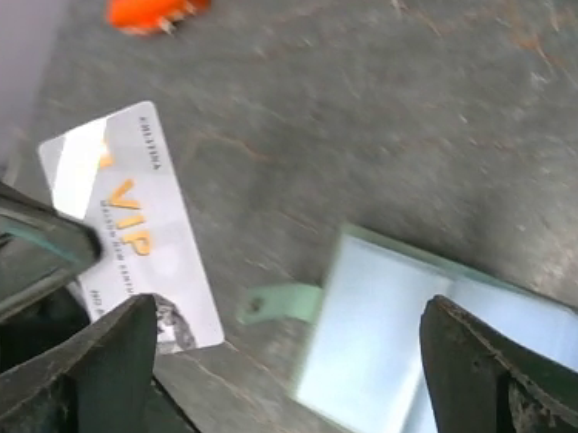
[request] Find the depth of the surface at (364, 344). (Unit: cm)
[reply] 31 centimeters
[request] Find the depth of the surface at (503, 119). (Unit: cm)
[reply] 29 centimeters
[request] Find the depth of the surface at (87, 239). (Unit: cm)
[reply] 21 centimeters
[request] Find the depth of the surface at (404, 46). (Unit: cm)
[reply] 33 centimeters
